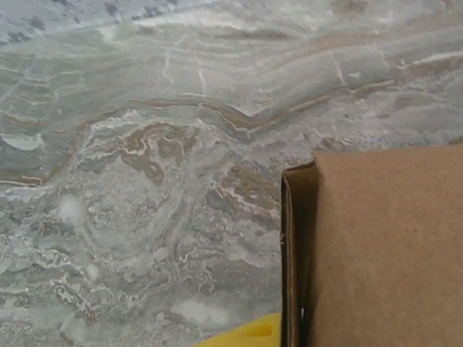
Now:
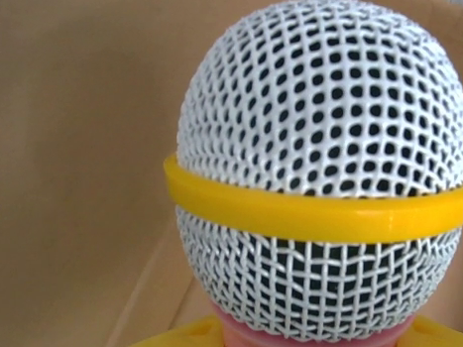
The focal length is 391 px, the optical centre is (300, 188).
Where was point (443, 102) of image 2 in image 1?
moved
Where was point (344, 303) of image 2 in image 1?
moved
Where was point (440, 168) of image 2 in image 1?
out of view
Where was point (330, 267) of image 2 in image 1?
out of view
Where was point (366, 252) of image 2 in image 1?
out of view
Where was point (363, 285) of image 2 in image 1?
out of view
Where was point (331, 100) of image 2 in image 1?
out of view
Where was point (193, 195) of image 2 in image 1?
moved
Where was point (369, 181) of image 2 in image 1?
out of view
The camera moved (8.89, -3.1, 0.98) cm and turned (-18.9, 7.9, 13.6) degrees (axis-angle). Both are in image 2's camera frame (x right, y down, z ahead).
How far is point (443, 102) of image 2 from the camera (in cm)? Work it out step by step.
Match in image 1: it moved, so can't triangulate
Depth by eye ≈ 5.1 cm
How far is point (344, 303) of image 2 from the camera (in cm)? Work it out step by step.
Match in image 1: it moved, so can't triangulate
Depth by eye ≈ 5.0 cm
